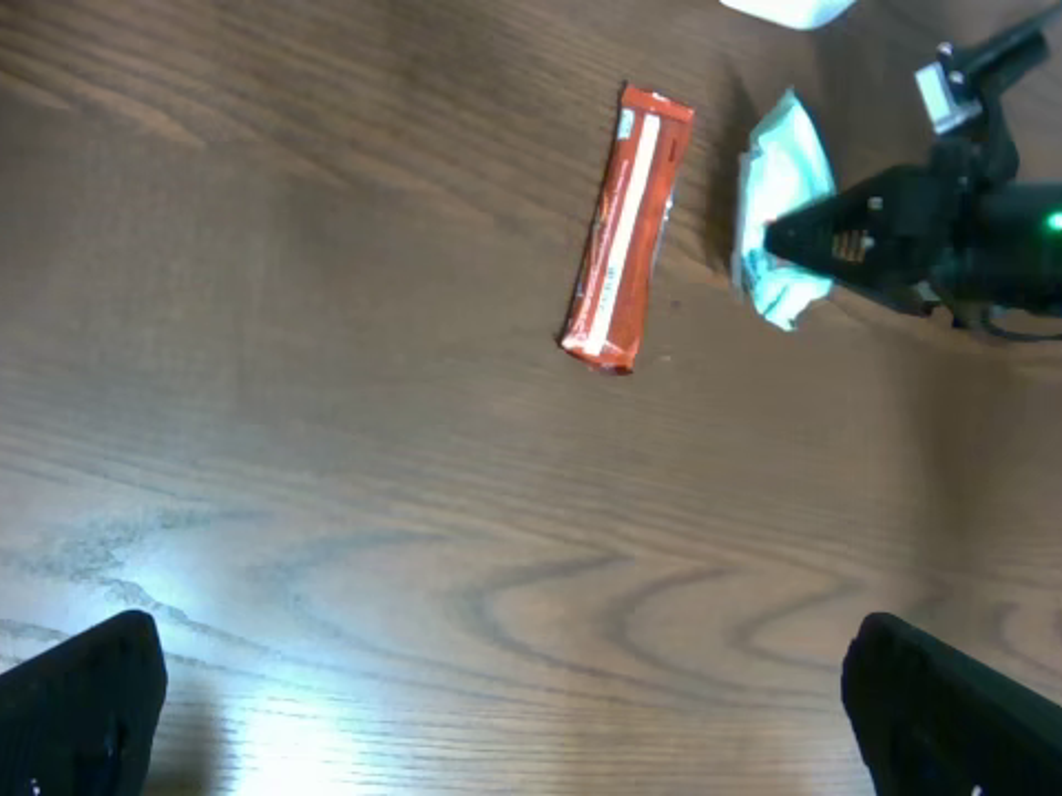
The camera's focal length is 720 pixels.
Q1. The orange snack packet near <605, 330>, length end to end?
A1. 17.5 centimetres

